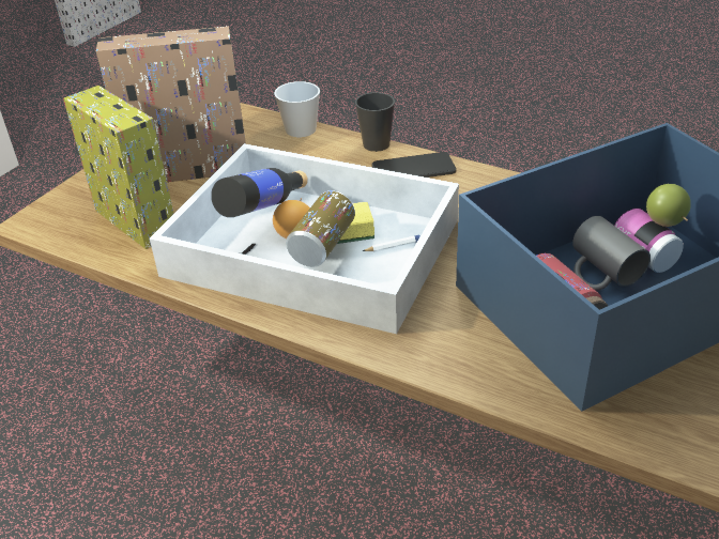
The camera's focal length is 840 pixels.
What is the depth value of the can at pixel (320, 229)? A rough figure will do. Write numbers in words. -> One hundred twenty-six centimetres
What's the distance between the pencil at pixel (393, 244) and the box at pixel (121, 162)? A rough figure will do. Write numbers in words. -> Forty-four centimetres
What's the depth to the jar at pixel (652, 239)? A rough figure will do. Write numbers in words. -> One hundred twenty-six centimetres
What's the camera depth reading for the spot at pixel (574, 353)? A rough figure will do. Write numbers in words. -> One hundred six centimetres
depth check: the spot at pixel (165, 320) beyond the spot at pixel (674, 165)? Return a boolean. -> True
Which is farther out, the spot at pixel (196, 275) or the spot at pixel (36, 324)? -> The spot at pixel (36, 324)
